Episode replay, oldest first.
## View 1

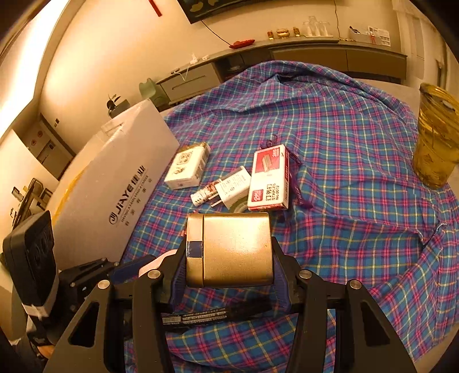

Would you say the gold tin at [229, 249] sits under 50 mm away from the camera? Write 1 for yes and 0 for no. 0
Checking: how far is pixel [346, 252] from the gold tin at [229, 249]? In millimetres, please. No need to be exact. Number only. 112
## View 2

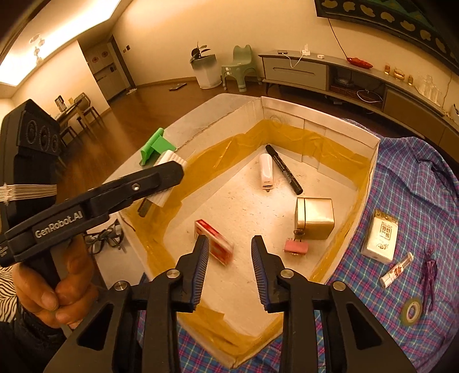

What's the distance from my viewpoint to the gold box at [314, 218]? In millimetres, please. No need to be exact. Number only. 205
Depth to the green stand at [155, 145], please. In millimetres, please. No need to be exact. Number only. 411
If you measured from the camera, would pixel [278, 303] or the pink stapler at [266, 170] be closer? pixel [278, 303]
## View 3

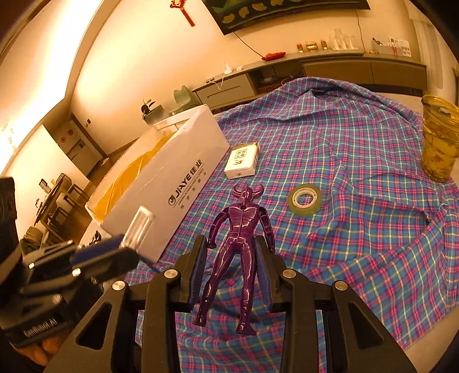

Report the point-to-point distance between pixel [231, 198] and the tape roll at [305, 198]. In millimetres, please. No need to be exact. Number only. 121
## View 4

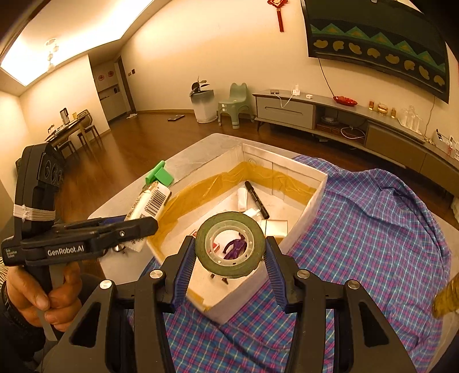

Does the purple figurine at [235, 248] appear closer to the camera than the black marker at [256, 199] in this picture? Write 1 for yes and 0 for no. 1
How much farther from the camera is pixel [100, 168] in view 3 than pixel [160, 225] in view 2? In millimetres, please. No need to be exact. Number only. 3758
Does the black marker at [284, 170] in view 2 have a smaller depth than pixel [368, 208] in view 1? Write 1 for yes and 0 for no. 0
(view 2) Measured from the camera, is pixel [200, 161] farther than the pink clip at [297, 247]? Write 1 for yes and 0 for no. 1
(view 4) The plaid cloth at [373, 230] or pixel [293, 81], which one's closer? plaid cloth at [373, 230]
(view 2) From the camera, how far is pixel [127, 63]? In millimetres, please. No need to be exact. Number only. 3141
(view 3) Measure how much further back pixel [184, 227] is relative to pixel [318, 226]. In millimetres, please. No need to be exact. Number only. 112
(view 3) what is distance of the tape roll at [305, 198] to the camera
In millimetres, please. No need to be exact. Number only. 224
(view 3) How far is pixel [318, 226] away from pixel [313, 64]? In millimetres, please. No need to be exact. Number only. 1364
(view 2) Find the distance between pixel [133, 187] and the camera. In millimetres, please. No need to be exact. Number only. 100
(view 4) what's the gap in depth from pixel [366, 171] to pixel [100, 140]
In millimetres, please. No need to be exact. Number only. 2713
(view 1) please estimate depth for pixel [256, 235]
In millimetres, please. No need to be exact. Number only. 101
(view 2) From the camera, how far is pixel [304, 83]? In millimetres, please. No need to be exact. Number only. 1173
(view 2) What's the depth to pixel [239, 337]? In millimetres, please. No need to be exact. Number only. 153
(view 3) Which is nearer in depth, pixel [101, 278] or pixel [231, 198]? pixel [101, 278]
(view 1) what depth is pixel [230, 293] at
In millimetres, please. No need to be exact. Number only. 149
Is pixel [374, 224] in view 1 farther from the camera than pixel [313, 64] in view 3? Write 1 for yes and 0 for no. 0
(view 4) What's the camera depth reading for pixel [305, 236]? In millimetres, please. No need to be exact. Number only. 337
